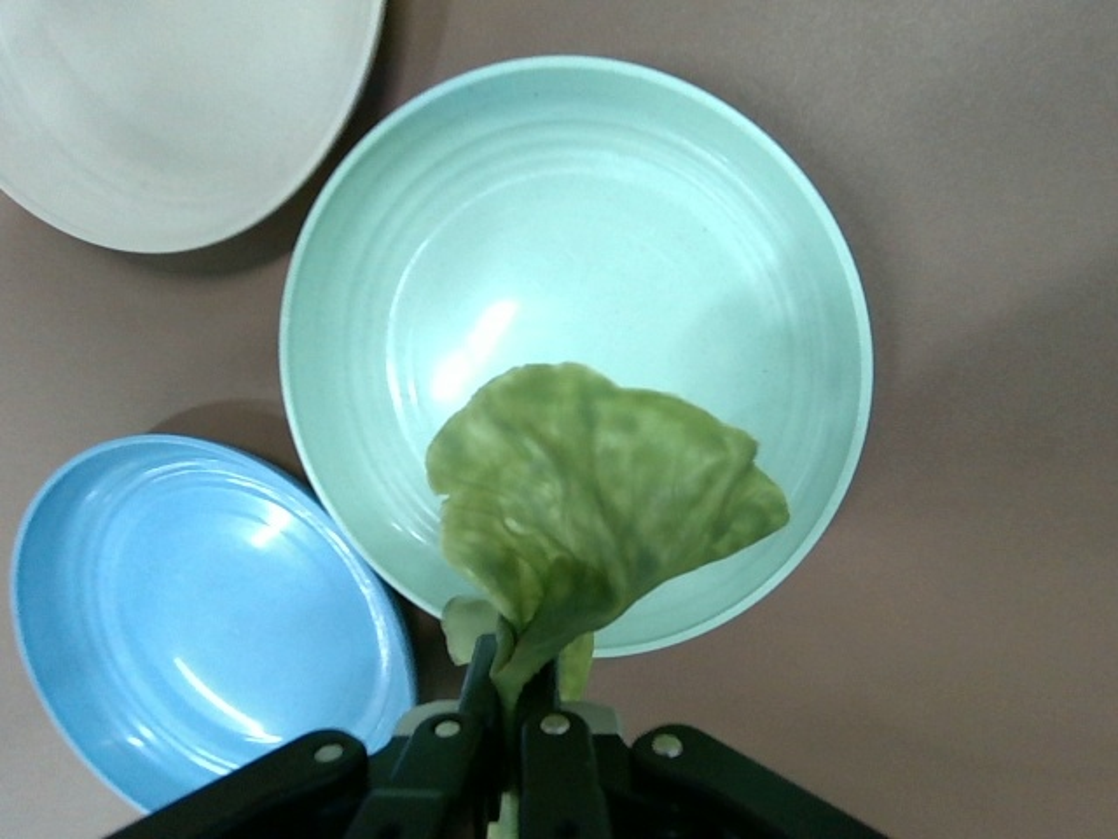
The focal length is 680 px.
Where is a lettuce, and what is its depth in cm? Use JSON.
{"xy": [587, 490], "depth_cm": 14.7}
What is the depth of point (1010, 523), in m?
0.227
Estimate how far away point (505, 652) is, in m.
0.141
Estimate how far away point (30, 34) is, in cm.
25.8
